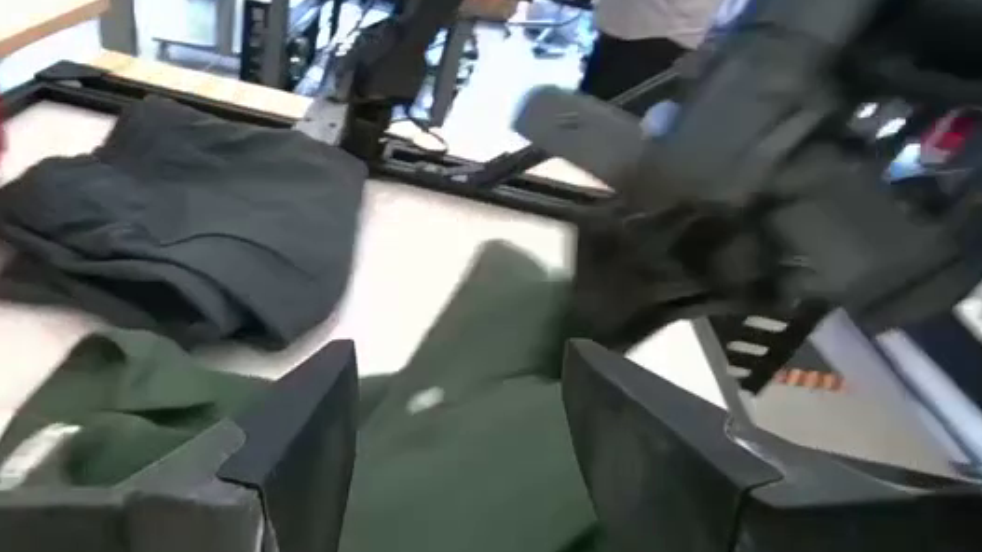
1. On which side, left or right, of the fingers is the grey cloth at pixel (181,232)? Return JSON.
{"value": "left"}
